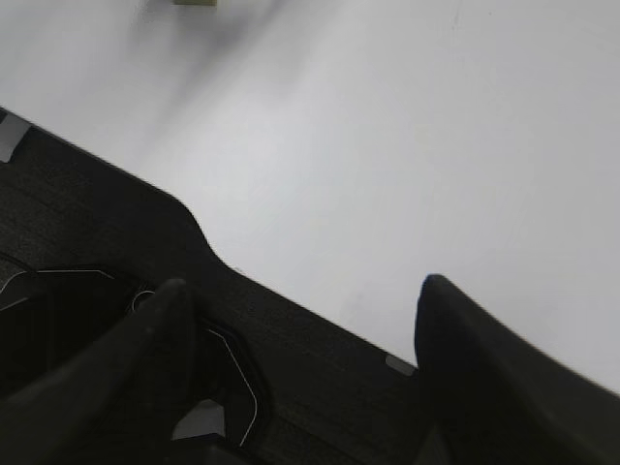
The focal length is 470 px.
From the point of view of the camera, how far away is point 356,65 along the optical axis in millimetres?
332

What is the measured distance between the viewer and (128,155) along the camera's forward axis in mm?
314

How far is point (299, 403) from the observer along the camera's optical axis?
3.029ft

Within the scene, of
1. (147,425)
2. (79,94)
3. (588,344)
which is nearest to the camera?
(147,425)

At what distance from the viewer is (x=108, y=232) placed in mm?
981

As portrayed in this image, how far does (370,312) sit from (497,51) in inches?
7.99

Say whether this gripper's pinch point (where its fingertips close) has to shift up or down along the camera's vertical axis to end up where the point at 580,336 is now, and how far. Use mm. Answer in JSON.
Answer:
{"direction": "down", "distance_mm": 49}

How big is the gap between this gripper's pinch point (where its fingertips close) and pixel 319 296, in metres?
0.174

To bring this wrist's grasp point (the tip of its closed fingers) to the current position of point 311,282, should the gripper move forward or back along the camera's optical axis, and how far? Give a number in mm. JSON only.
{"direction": "forward", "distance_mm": 174}

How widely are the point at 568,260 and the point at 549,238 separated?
0.017 metres

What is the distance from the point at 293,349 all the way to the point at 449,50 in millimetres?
731

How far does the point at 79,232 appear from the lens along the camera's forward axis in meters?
0.980

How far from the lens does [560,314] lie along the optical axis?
0.294 meters

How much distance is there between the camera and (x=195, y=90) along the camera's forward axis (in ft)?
1.067

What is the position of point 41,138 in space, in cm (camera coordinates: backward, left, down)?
(-101.8, 57.5, -16.2)

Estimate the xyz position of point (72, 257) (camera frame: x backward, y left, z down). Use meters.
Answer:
(-0.969, 0.485, 0.087)

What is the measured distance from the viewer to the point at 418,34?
338mm

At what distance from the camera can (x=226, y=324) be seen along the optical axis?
0.949 meters

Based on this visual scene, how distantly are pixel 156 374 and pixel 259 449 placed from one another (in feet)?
2.995

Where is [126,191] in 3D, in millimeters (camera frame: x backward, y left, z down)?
(-997, 388, -48)

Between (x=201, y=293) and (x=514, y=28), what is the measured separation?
77.7 centimetres

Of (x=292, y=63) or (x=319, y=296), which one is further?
(x=292, y=63)

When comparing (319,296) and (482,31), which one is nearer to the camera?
(319,296)

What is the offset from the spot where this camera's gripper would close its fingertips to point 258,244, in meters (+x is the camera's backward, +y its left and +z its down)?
(-0.179, 0.033, -0.006)

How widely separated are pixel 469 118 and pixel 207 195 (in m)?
0.183

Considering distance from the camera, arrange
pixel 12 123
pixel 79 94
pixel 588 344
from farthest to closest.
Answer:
pixel 12 123 > pixel 79 94 > pixel 588 344

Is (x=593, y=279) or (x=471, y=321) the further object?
(x=593, y=279)
